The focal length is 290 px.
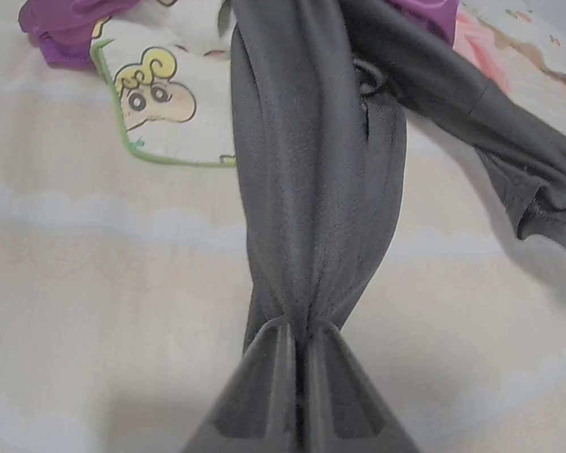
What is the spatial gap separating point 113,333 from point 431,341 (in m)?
0.117

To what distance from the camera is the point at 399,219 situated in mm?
139

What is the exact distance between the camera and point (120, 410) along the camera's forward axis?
0.252 ft

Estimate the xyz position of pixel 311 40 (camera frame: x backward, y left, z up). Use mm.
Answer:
(-116, -13, 84)

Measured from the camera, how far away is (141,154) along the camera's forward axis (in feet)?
0.403

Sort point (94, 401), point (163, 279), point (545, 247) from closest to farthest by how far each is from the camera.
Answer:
point (94, 401)
point (163, 279)
point (545, 247)

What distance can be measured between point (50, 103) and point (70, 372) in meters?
0.133

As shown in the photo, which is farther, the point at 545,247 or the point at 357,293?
the point at 545,247

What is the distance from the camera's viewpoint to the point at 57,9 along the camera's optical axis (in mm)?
112

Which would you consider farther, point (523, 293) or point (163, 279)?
point (523, 293)

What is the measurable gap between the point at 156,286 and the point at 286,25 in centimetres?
12.2

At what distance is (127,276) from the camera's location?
98mm

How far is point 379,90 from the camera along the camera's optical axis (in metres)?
0.159

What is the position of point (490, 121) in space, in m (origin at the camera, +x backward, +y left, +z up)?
(-0.129, -0.112, 0.053)

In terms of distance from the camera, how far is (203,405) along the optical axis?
0.276 feet

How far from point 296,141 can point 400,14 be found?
0.103 m

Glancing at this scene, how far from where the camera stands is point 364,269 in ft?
0.389

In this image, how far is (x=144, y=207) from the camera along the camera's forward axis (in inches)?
4.43

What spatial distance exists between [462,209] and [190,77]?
16.7 centimetres

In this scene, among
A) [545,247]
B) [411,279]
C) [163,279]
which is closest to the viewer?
[163,279]

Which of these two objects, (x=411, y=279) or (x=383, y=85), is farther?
(x=383, y=85)

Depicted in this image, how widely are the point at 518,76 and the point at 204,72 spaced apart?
540 mm

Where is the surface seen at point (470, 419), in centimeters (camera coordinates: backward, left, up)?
(-9.4, -7.1, -7.9)
